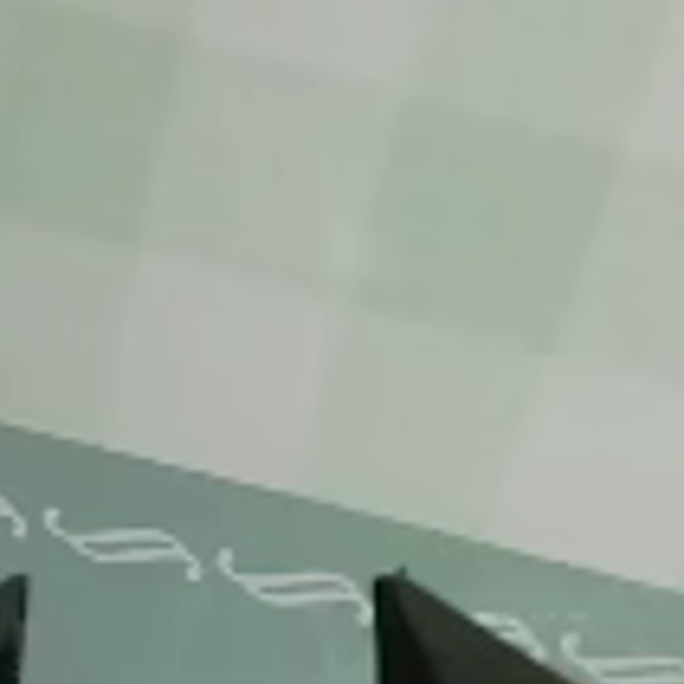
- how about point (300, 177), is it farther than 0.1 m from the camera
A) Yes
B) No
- A
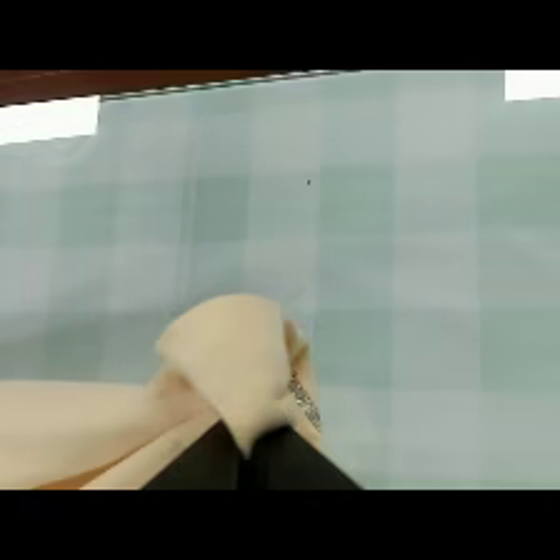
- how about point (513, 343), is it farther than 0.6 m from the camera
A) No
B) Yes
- A
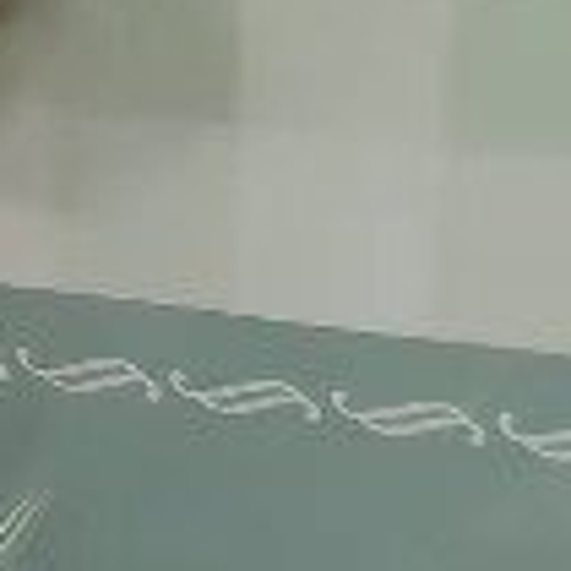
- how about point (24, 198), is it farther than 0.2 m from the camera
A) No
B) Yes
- B
